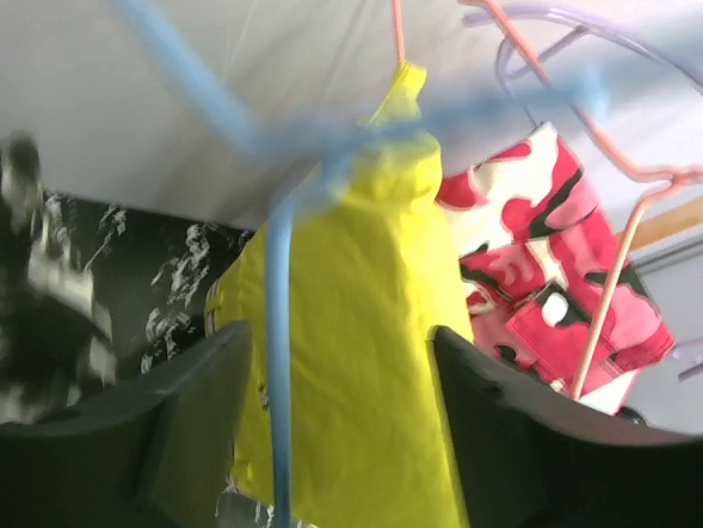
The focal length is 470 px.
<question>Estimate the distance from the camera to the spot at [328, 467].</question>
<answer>The camera is separated from the spot at [328, 467] by 13.3 inches.</answer>
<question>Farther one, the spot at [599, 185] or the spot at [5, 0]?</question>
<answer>Measured from the camera, the farther of the spot at [599, 185] and the spot at [5, 0] is the spot at [599, 185].</answer>
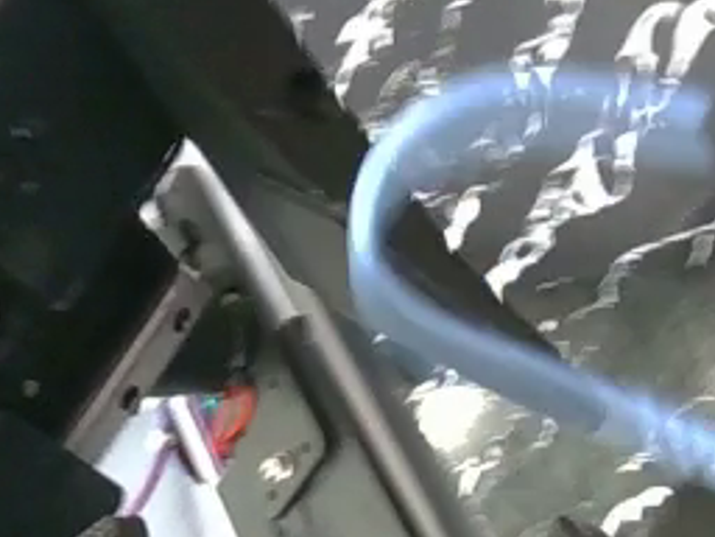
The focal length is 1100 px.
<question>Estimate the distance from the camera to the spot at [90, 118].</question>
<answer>The camera is separated from the spot at [90, 118] by 6.5 inches.</answer>
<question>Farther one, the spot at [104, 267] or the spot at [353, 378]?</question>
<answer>Measured from the camera, the farther of the spot at [104, 267] and the spot at [353, 378] is the spot at [353, 378].</answer>
